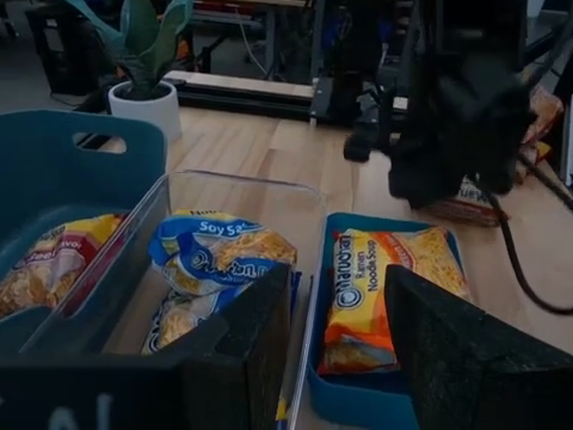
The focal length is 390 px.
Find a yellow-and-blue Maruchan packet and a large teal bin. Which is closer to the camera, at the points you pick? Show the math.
Yellow-and-blue Maruchan packet: pixel (214, 250), depth ≈ 30.8 cm
Large teal bin: pixel (14, 183), depth ≈ 40.4 cm
Depths: 30.8 < 40.4
Closer: yellow-and-blue Maruchan packet
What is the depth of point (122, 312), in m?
0.35
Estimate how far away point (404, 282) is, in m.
0.09
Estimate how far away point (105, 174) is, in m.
0.43
